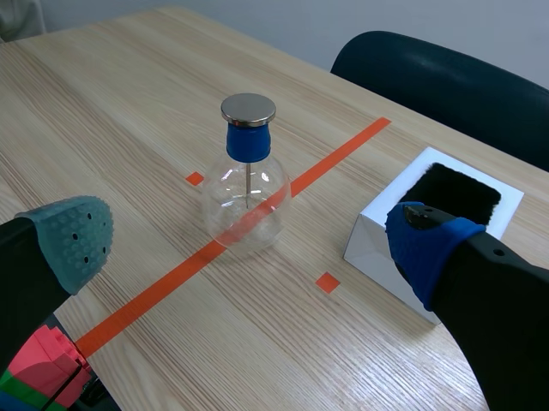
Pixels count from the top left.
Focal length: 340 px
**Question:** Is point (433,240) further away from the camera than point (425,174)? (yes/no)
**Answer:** no

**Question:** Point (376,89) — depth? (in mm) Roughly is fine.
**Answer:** 683

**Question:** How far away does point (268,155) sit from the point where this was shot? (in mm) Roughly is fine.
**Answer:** 317

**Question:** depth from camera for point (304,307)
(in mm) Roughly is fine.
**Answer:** 333

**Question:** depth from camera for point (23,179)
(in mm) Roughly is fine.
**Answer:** 420

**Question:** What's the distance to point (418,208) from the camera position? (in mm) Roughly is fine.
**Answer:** 104

